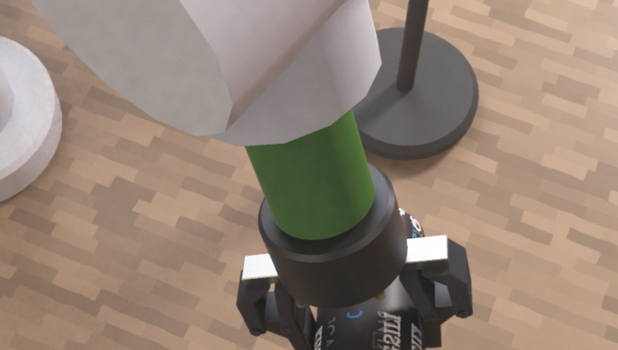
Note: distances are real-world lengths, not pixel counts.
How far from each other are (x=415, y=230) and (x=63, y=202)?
307mm

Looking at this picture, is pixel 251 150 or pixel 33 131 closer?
pixel 251 150

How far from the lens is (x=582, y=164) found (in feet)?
2.464

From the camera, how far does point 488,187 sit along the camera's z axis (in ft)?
2.432

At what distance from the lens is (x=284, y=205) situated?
1.331 feet

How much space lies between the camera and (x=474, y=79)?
765 millimetres

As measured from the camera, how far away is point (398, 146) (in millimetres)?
736

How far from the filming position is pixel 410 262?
1.463ft

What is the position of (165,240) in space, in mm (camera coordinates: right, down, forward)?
(-100, 46, 718)

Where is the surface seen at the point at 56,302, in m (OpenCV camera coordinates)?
(-0.169, 0.086, 0.696)

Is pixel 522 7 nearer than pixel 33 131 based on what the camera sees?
No

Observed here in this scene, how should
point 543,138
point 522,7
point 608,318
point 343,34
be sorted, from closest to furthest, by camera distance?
point 343,34
point 608,318
point 543,138
point 522,7

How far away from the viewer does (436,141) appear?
29.05 inches

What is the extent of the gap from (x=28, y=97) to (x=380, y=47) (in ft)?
0.845

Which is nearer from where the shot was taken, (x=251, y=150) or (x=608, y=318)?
(x=251, y=150)

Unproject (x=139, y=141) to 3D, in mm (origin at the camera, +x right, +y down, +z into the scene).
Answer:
(-123, -24, 754)

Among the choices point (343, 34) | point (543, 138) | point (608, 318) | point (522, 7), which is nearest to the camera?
point (343, 34)

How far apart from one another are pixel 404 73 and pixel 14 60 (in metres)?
0.279

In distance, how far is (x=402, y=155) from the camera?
2.423 ft

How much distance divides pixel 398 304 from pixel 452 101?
11.76 inches

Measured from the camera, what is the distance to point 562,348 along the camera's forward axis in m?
0.687

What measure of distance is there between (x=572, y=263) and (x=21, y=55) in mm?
416

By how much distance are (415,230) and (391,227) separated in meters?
0.102
